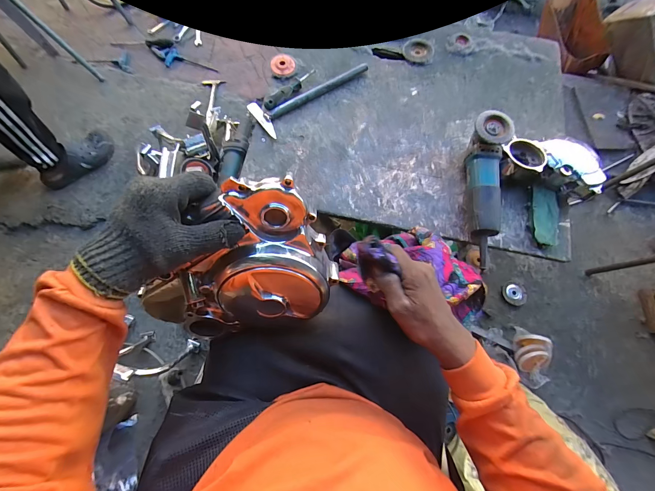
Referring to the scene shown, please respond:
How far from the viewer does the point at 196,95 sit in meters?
1.189

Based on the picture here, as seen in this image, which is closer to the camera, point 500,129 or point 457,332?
point 457,332

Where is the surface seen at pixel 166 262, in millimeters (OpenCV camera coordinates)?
(-161, 17, 284)

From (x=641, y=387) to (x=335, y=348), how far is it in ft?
4.232

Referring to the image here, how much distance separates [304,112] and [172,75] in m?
0.954

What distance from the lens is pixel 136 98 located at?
121.1 centimetres

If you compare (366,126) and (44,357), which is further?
(366,126)

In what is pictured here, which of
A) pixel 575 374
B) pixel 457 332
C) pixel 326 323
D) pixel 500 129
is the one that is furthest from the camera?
pixel 575 374

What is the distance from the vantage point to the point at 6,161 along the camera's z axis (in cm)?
104.2

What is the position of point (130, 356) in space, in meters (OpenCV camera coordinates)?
(-0.596, 0.337, 0.859)

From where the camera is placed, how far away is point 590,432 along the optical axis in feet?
3.120

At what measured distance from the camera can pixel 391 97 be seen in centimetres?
77.4

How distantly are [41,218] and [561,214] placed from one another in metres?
1.608

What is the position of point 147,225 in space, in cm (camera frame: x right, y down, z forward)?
(-17.1, -2.0, 27.1)

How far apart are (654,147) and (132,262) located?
6.303 ft

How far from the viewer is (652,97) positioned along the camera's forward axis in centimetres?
138.7

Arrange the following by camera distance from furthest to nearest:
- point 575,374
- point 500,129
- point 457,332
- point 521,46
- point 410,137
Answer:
point 575,374 → point 521,46 → point 410,137 → point 500,129 → point 457,332

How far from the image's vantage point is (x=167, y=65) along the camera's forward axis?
1.303 m

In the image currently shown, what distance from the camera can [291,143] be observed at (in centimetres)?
70.0

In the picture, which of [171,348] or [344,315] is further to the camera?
[171,348]

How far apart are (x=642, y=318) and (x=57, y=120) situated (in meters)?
2.476

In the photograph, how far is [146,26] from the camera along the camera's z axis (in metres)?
1.393

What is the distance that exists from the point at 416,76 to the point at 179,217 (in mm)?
796
